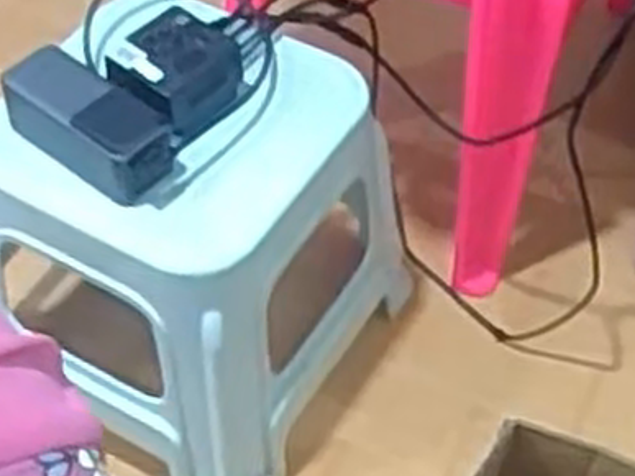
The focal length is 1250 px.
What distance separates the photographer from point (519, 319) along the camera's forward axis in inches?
46.02

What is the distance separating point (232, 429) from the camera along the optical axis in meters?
0.945

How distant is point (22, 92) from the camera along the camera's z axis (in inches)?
35.35

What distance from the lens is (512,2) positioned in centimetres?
96.5

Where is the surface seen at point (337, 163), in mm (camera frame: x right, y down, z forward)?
(15, -57, 948)

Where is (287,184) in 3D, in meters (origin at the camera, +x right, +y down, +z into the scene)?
(-0.022, -0.040, 0.931)

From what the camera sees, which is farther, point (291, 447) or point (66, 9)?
point (66, 9)

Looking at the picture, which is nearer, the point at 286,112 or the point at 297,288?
the point at 286,112

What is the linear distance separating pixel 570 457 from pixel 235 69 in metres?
0.402

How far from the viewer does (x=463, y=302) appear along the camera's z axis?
1178mm

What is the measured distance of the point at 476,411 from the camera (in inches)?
43.34

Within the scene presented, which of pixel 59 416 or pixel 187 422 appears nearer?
pixel 59 416

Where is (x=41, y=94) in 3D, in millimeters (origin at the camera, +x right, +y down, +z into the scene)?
(-199, -103, 891)

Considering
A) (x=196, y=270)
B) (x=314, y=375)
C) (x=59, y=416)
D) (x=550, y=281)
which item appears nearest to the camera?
(x=59, y=416)

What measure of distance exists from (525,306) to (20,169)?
0.506 metres

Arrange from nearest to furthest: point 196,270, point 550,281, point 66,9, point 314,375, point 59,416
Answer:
point 59,416 → point 196,270 → point 314,375 → point 550,281 → point 66,9

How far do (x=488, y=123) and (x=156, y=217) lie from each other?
0.985ft

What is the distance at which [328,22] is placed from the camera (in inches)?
41.25

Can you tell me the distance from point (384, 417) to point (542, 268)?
0.752ft

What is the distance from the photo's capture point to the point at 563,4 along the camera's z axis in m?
0.964

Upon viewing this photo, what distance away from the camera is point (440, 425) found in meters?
1.092

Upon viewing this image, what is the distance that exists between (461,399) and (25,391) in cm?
77.3

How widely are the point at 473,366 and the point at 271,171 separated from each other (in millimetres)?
313
